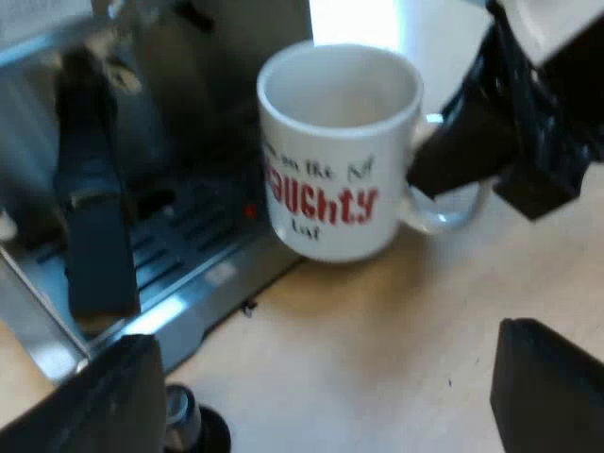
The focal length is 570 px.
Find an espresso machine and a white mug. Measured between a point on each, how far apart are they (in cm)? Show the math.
Espresso machine: pixel (154, 176), depth ≈ 41.9 cm
White mug: pixel (341, 104), depth ≈ 33.3 cm
Offset across the image ≈ 13.6 cm
Depth offset = 41.9 − 33.3 = 8.6 cm
Total distance = √(offset across the image² + depth offset²) = √(13.6² + 8.6²) = 16.1 cm
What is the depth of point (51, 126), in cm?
34.3
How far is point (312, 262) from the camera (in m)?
0.438
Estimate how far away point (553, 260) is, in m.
0.442
